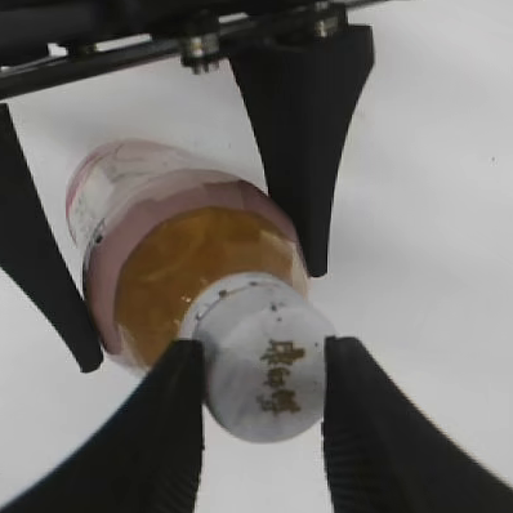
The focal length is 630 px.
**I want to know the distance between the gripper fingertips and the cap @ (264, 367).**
0.2 in.

